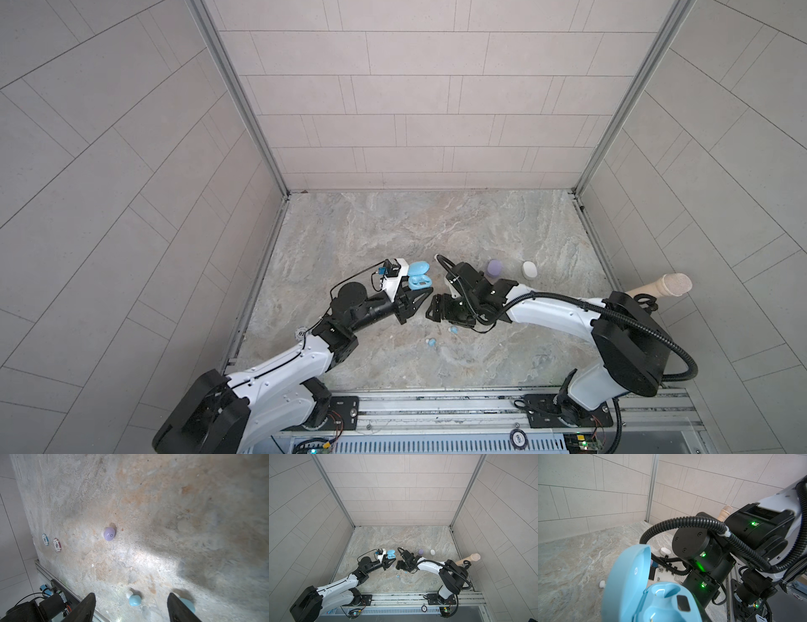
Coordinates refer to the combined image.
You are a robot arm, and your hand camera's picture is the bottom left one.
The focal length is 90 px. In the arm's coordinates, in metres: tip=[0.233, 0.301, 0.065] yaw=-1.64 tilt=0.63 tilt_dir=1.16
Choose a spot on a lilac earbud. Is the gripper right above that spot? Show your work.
Lilac earbud: pixel (109, 535)
Going straight down, the gripper lands at: (149, 573)
Error right in the picture ≈ -0.060 m
Error up in the picture ≈ 0.048 m
Picture right, in the arm's axes = (cos(yaw), sin(yaw)) = (cos(-1.64), sin(-1.64)) = (-0.069, -0.998)
Picture up, in the arm's axes = (-sin(yaw), cos(yaw)) = (0.998, -0.069)
Move = error right × picture right + error up × picture up = -0.060 × (-0.069, -0.998) + 0.048 × (0.998, -0.069) = (0.052, 0.057) m
Goal = tip + move = (0.233, 0.301) + (0.052, 0.057) = (0.285, 0.358) m
Length of the move = √(0.052² + 0.057²) = 0.077 m
Lined up (within 0.02 m)? 0.077 ≥ 0.02, so no
